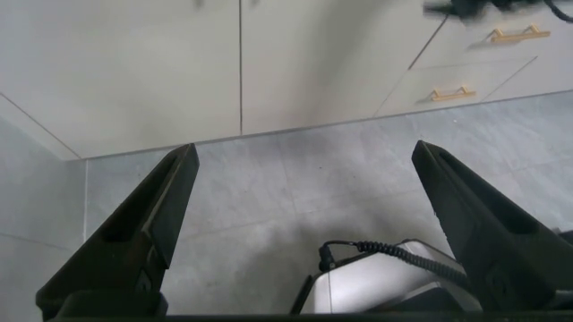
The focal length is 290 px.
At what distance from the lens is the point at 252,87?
0.620 meters

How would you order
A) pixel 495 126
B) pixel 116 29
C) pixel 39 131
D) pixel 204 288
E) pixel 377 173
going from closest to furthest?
pixel 116 29, pixel 39 131, pixel 204 288, pixel 377 173, pixel 495 126

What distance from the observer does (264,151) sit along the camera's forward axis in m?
0.900

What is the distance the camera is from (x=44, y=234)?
58.2cm

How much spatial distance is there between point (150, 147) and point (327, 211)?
1.667 feet

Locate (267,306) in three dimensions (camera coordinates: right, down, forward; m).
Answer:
(-0.043, 0.362, 0.731)

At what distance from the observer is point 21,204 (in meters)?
0.533

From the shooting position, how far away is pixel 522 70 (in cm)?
86.4

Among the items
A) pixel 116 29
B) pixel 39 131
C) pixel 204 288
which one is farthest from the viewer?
pixel 204 288

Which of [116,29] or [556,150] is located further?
[556,150]

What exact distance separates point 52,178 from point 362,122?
34.32 inches

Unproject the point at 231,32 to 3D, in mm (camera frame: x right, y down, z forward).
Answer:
(-87, -214, 477)

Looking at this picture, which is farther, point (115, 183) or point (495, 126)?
point (495, 126)

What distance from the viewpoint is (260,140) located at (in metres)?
0.912

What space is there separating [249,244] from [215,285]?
0.132m

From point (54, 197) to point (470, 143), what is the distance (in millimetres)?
1265

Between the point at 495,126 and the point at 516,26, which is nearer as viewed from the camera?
the point at 516,26

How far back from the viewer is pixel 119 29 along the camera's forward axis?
42.0 cm

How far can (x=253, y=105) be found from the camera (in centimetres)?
68.4

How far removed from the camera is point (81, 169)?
29.72 inches

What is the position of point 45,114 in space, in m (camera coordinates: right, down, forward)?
(-0.439, -0.090, 0.531)

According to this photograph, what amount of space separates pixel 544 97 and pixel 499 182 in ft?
1.730

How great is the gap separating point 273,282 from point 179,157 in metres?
0.652
